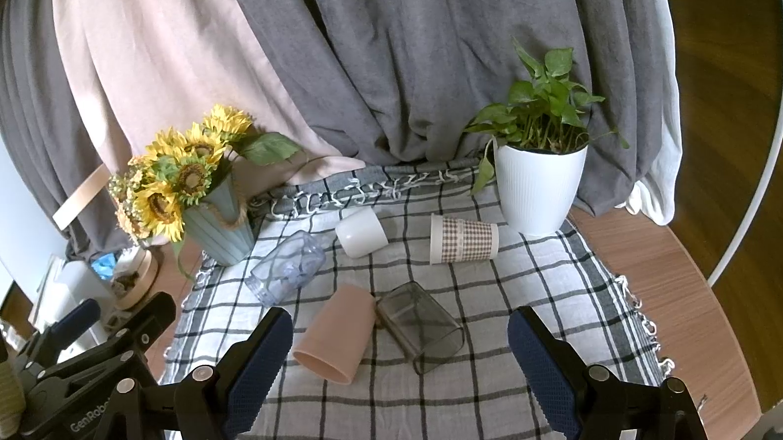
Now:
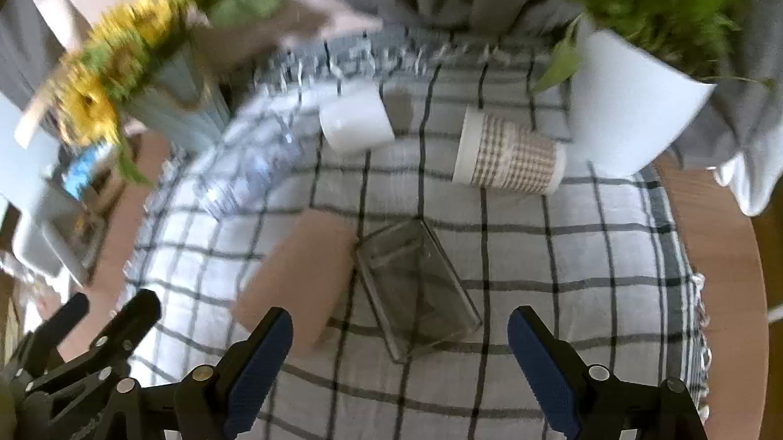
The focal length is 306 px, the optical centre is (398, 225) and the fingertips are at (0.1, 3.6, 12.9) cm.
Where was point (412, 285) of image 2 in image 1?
[415, 328]
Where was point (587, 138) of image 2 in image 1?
[515, 218]
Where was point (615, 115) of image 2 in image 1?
[526, 196]
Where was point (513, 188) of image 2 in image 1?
[469, 259]
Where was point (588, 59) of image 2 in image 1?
[501, 165]
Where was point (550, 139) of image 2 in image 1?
[487, 223]
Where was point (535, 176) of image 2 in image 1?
[481, 247]
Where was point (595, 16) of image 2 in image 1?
[498, 138]
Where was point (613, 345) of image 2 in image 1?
[563, 336]
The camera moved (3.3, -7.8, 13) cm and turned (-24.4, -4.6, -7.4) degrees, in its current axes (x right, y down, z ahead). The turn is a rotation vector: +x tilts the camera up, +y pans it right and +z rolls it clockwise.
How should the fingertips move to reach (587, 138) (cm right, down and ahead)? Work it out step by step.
In image 1: (515, 218)
Lens distortion: too large to triangulate
Depth by eye ≈ 25.4 cm
Right of the camera ≈ 18.8 cm
Down from the camera ≈ -8.7 cm
Offset = (right, down, depth) - fingertips = (18.8, -8.7, 25.4) - (0.1, 3.6, 12.9) = (18.7, -12.3, 12.5) cm
Would closing now pinch that exact spot? no
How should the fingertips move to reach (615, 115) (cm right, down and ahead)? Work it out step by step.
In image 1: (526, 196)
Lens distortion: too large to triangulate
Depth by eye ≈ 19.9 cm
Right of the camera ≈ 18.5 cm
Down from the camera ≈ -9.4 cm
Offset = (right, down, depth) - fingertips = (18.5, -9.4, 19.9) - (0.1, 3.6, 12.9) = (18.4, -13.0, 7.0) cm
Would closing now pinch that exact spot? no
